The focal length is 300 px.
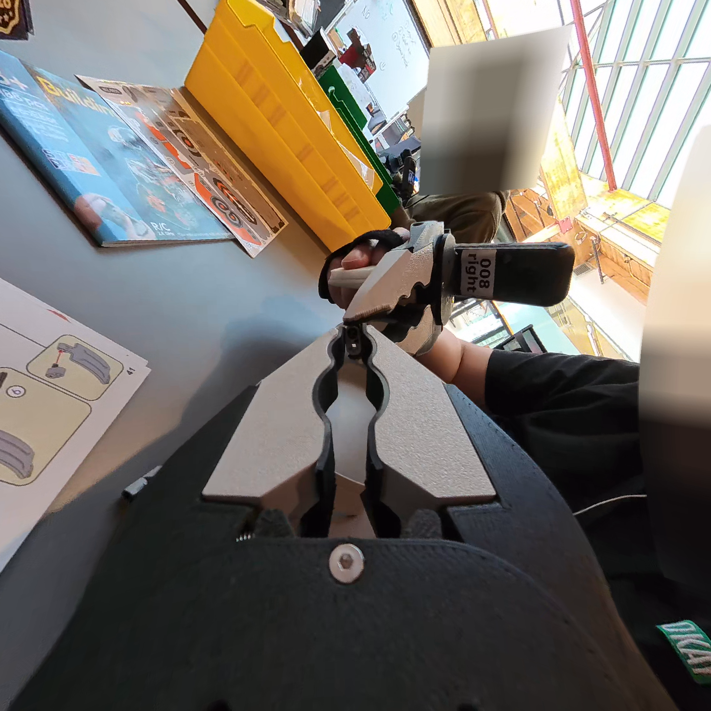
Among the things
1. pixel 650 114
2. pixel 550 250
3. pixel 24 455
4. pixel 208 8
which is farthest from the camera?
pixel 650 114

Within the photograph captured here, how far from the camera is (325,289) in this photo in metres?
0.252

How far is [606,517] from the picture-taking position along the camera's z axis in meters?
0.287

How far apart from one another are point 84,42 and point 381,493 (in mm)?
397

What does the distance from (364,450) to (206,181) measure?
0.296 m

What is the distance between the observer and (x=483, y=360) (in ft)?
1.503

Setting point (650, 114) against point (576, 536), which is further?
point (650, 114)

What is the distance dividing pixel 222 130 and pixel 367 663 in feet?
1.578

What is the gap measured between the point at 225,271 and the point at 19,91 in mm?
139

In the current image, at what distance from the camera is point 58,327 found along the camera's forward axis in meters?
0.135

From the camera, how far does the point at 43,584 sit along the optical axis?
9.9 centimetres

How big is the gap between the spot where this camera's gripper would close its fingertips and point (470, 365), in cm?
35.5

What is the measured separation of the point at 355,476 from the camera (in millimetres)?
260

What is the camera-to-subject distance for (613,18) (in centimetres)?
452.5

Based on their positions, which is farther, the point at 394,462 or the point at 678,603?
the point at 678,603

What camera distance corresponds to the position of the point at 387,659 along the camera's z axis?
4.1 centimetres

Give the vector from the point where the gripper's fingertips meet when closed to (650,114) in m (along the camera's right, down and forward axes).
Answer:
(4.655, -3.776, 4.548)

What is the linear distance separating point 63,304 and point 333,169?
13.47 inches

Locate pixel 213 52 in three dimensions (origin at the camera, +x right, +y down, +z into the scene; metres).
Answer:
(-0.149, -0.319, 0.314)

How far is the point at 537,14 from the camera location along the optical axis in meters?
4.366

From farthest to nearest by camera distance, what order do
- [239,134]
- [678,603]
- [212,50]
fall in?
[239,134]
[212,50]
[678,603]

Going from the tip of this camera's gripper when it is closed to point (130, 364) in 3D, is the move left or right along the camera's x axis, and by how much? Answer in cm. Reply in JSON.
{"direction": "left", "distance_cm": 11.5}

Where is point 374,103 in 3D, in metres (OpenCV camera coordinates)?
(0.200, -2.590, 3.070)

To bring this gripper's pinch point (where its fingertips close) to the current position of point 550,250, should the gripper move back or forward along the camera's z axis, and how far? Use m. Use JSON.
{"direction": "forward", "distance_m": 0.053}

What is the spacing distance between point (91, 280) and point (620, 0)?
7820mm

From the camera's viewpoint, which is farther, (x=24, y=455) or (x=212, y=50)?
(x=212, y=50)

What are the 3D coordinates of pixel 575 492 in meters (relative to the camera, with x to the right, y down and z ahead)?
(0.231, 0.144, 0.313)
